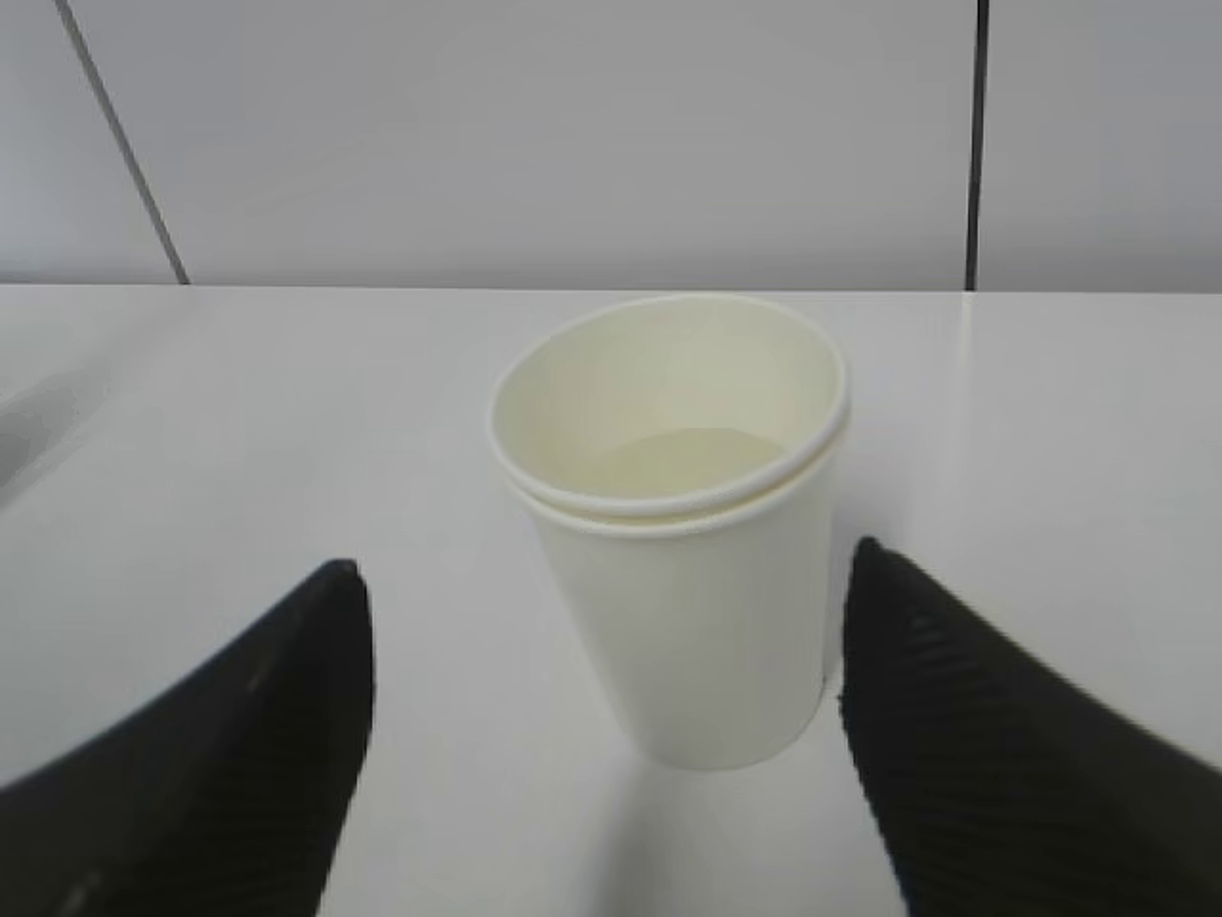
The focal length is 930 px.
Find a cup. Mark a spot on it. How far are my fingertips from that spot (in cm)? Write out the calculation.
Where the fingertips would meet: pixel (606, 620), depth ≈ 12.1 cm
Cup: pixel (669, 434), depth ≈ 22.9 cm
Forward = object depth - fingertip depth = 22.9 - 12.1 = 10.8 cm
Right of the fingertips ≈ 1.4 cm
Down from the fingertips ≈ -2.3 cm
Distance = √(forward² + right² + down²) = √(10.8² + 1.4² + (-2.3)²) = 11.1 cm
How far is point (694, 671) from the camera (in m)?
0.19
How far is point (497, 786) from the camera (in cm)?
22.2
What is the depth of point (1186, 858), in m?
0.06
